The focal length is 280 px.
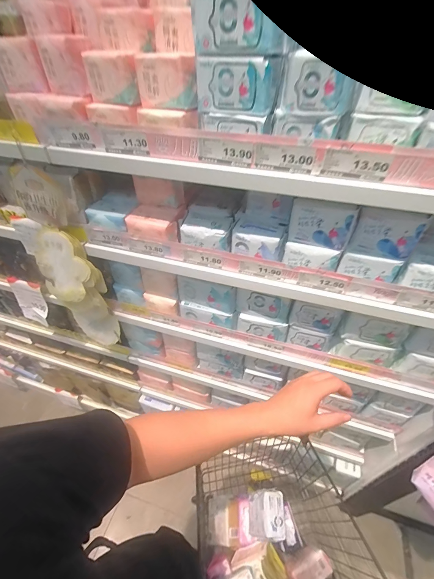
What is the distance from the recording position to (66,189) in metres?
0.693

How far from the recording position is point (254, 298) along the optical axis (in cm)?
70.3

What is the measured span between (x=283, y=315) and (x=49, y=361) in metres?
1.544

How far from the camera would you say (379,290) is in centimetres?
54.7

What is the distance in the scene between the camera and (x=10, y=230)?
91.7 centimetres

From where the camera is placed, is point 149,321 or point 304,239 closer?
point 304,239

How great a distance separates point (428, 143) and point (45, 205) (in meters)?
0.770

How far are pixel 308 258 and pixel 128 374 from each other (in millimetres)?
1060

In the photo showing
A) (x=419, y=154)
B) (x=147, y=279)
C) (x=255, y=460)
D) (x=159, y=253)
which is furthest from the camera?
(x=255, y=460)

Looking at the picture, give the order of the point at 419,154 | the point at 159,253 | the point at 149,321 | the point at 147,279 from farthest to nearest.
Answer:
the point at 149,321 → the point at 147,279 → the point at 159,253 → the point at 419,154

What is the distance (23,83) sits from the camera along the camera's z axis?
584 mm

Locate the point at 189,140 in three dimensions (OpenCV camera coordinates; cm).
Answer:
(-4.6, -25.1, 47.5)

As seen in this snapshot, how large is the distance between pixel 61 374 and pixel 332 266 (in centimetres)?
174.2

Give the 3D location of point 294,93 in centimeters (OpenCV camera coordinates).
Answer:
(11.1, -27.9, 40.2)

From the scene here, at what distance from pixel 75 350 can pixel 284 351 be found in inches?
42.21

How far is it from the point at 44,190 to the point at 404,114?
0.733 meters

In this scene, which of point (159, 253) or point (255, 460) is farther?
point (255, 460)

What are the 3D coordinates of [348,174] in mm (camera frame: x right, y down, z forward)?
(199, -174, 429)

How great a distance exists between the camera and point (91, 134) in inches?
21.38

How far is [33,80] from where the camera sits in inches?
22.59

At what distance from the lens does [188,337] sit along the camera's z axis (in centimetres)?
89.9

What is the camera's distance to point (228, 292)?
2.368ft

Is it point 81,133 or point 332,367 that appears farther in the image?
point 332,367
